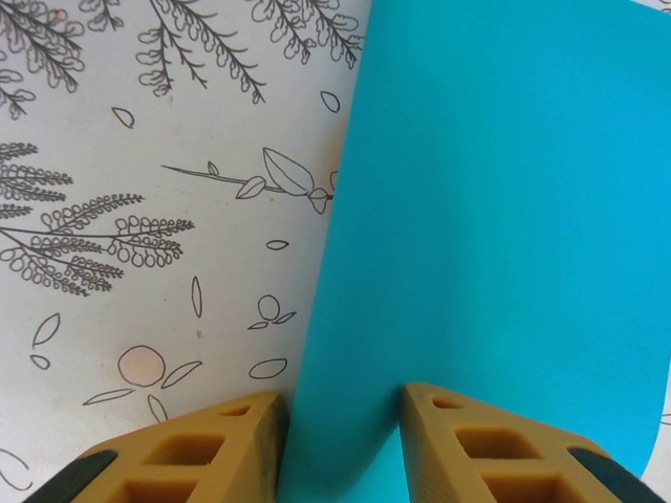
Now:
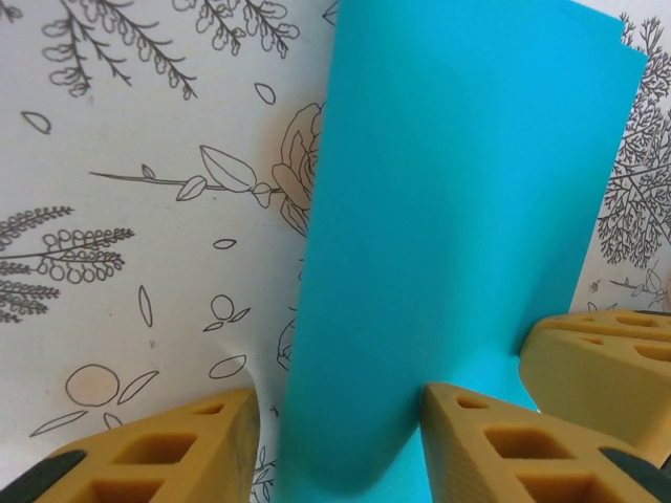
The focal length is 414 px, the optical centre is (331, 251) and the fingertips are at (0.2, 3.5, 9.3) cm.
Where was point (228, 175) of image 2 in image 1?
[286, 178]
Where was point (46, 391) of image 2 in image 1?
[101, 364]
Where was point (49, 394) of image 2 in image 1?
[104, 368]
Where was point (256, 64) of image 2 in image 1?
[324, 73]
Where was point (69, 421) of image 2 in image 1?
[118, 397]
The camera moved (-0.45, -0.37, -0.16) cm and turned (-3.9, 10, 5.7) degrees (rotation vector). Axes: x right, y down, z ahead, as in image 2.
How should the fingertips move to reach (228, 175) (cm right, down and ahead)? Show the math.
Same point in image 1: (286, 178)
Lens distortion: small
With the camera's turn undone = (286, 178) rotated by (3.9, -10, -5.7) degrees = (201, 154)
Parallax in x = 201 - 228 = -27 px
Pixels from centre = 201 - 331 = -130 px
Depth = (focal length × move right - pixels from centre × move ahead) / parallax = (414 × (-0.45) - (-130) × (-0.16)) / (-27) = (-186.3 - 20.8) / (-27) = -207.1 / (-27) = 7.7 cm
Right of the camera = (x - centre x) × depth / focal length = (228 - 331) × 7.7 / 414 = -1.9 cm
Down from the camera = (y - centre y) × depth / focal length = (175 - 251) × 7.7 / 414 = -1.4 cm
From the fingertips = (right, down, depth) - fingertips = (-1.9, -1.4, 7.7) - (0.2, 3.5, 9.3) = (-2.1, -4.9, -1.6) cm
Between the fingers? no
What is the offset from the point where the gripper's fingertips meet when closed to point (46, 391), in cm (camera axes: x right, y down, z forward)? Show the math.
Same point in image 1: (101, 364)
Lens distortion: small
With the camera's turn undone = (101, 364) rotated by (3.9, -10, -5.7) degrees = (14, 374)
Parallax in x = 14 - 46 = -32 px
Pixels from centre = 14 - 331 = -317 px
Depth = (focal length × move right - pixels from centre × move ahead) / parallax = (414 × (-0.45) - (-317) × (-0.16)) / (-32) = (-186.3 - 50.72) / (-32) = -237.02 / (-32) = 7.4 cm
Right of the camera = (x - centre x) × depth / focal length = (46 - 331) × 7.4 / 414 = -5.1 cm
Down from the camera = (y - centre y) × depth / focal length = (391 - 251) × 7.4 / 414 = 2.5 cm
From the fingertips = (right, down, depth) - fingertips = (-5.1, 2.5, 7.4) - (0.2, 3.5, 9.3) = (-5.3, -1.0, -1.9) cm
Between the fingers? no
